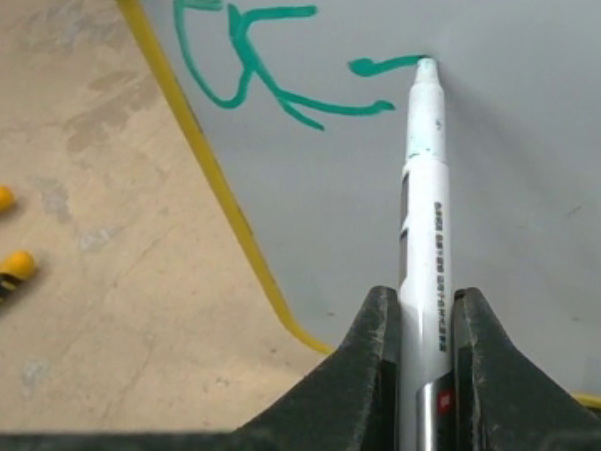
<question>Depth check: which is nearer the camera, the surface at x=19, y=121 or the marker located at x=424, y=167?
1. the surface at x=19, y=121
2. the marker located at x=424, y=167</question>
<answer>2.</answer>
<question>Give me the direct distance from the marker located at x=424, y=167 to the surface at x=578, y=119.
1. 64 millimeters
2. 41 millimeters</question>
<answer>2.</answer>
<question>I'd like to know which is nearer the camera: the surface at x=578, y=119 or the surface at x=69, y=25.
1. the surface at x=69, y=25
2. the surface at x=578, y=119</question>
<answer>2.</answer>
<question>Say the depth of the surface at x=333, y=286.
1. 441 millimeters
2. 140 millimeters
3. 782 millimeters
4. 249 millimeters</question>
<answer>4.</answer>
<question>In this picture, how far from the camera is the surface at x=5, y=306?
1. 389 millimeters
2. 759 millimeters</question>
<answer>1.</answer>
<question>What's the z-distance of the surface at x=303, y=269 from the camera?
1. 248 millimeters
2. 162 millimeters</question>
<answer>1.</answer>
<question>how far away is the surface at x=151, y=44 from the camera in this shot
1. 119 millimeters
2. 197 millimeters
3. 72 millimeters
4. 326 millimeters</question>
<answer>2.</answer>
